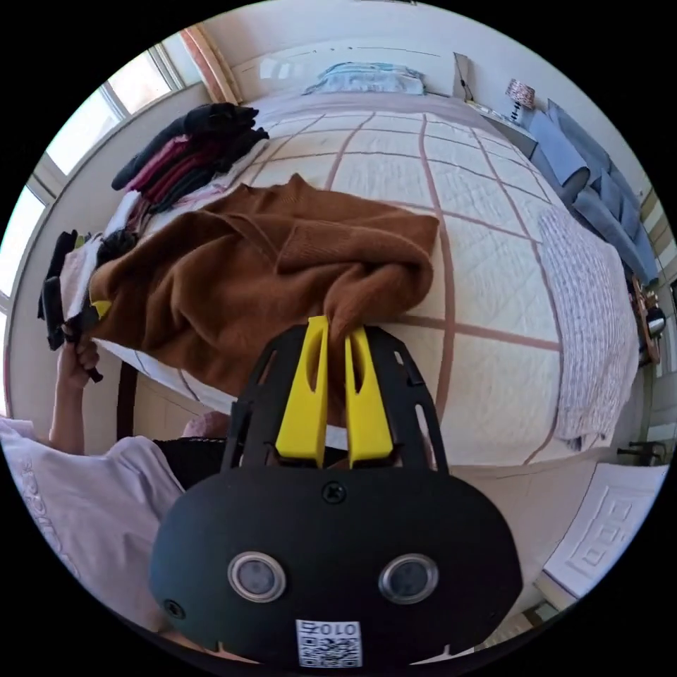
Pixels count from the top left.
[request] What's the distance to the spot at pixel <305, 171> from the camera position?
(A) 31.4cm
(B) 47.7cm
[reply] (A)
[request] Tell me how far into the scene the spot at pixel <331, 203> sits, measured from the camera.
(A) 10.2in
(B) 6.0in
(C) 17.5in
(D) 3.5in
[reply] (A)
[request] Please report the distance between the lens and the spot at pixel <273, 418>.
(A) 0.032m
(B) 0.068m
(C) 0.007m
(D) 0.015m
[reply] (B)
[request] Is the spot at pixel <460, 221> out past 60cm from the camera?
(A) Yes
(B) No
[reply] (B)
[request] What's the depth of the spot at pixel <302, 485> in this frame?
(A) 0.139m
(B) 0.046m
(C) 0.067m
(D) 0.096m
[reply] (B)
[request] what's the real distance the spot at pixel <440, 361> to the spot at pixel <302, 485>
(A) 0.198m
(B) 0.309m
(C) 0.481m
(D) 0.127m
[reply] (A)
